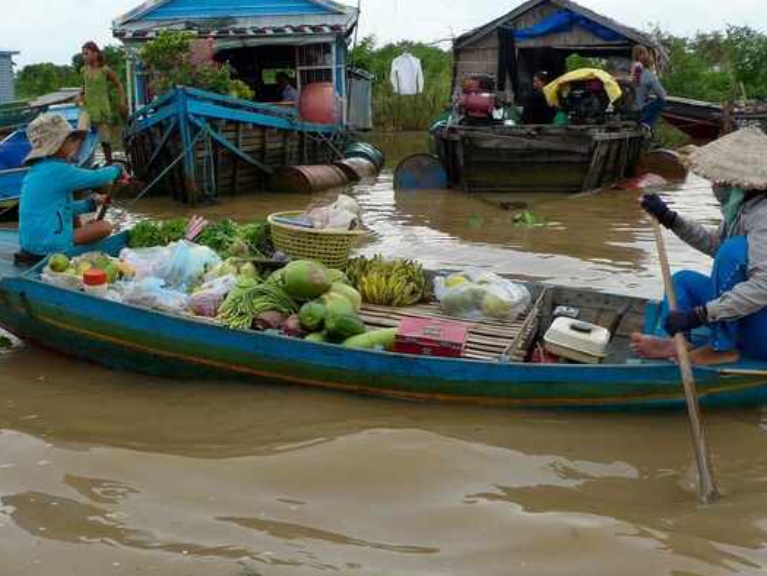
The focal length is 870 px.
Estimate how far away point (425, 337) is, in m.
4.516
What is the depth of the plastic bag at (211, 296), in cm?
493.8
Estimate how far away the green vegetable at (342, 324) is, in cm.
463.7
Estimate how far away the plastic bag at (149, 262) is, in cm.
546.9
